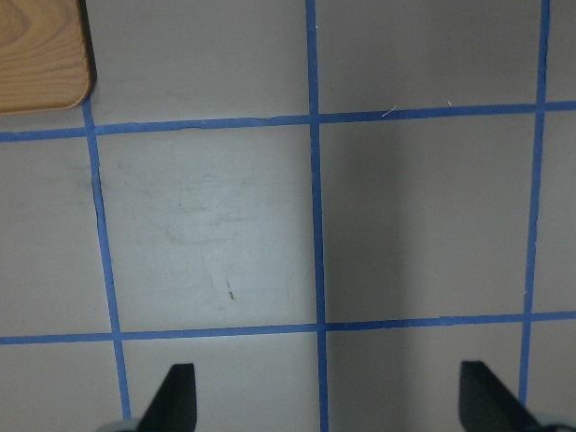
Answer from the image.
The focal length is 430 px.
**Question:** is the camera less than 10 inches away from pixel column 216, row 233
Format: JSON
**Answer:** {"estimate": false}

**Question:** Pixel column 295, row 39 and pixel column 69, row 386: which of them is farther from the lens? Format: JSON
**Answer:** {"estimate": "pixel column 69, row 386"}

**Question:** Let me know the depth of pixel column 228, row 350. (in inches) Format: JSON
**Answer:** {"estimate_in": 20.2}

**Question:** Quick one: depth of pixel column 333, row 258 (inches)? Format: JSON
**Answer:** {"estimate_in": 19.3}

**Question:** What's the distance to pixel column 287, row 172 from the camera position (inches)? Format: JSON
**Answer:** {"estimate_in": 18.6}

